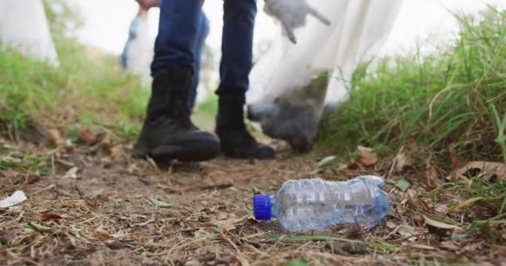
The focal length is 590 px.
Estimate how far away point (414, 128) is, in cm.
124.8
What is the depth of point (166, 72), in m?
1.347
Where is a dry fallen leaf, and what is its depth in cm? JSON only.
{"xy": [439, 227], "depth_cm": 88.3}
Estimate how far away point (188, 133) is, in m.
1.340
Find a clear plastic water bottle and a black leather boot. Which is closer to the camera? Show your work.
Clear plastic water bottle: pixel (324, 204), depth ≈ 101.9 cm
Black leather boot: pixel (173, 122), depth ≈ 136.7 cm
Compare the depths: 101.9 < 136.7
Closer to the camera: clear plastic water bottle
